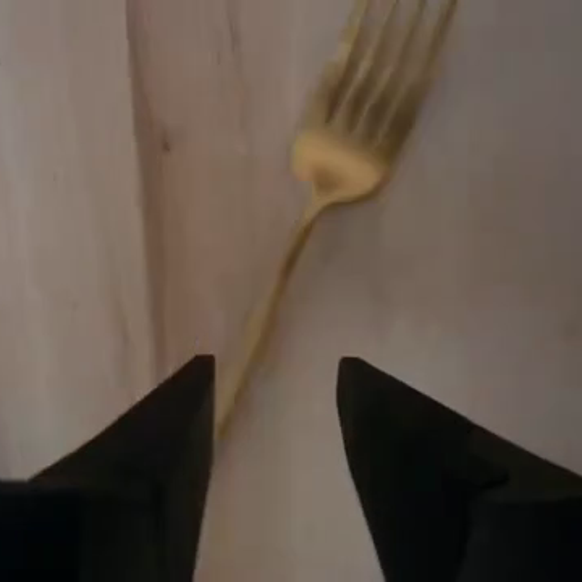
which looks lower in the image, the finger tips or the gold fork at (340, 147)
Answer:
In the image, the finger tips appear lower than the gold fork at (340, 147).
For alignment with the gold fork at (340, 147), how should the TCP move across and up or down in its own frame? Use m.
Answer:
Go 0.017 m right and 0.045 m up.
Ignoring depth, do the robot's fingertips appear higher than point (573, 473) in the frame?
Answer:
Yes.
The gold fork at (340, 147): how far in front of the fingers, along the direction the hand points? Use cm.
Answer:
It's 5.0 cm.
